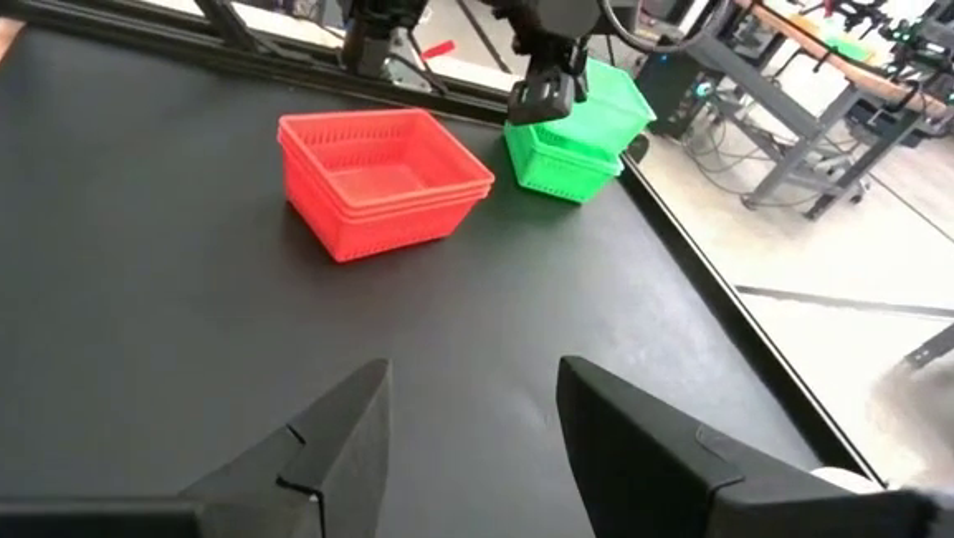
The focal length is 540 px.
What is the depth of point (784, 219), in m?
3.17
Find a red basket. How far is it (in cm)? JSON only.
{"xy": [384, 179], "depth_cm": 50.6}
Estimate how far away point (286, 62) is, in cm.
59.9
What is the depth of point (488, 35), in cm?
347.2
